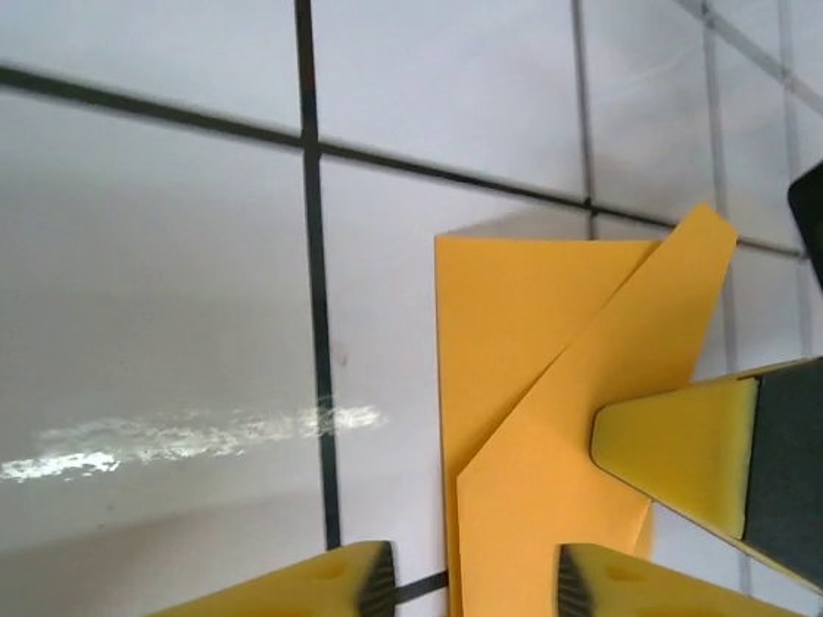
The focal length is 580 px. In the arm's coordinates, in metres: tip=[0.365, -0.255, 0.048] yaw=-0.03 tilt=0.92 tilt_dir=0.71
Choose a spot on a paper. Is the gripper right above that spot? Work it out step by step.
Paper: at (517, 370)
Where the gripper would land: (341, 532)
Error right in the image ≈ 0.048 m
Error up in the image ≈ 0.037 m
Image right, in the arm's axes = (cos(yaw), sin(yaw)) = (cos(-0.03), sin(-0.03)) = (1.000, -0.030)
Image up, in the arm's axes = (-sin(yaw), cos(yaw)) = (0.030, 1.000)
Move = error right × image right + error up × image up = 0.048 × (1.000, -0.030) + 0.037 × (0.030, 1.000) = (0.049, 0.036) m
Target = tip + move = (0.365, -0.255) + (0.049, 0.036) = (0.414, -0.219) m
Distance to move = √(0.049² + 0.036²) = 0.061 m
Lined up (within 0.02 m)? 0.061 ≥ 0.02, so no
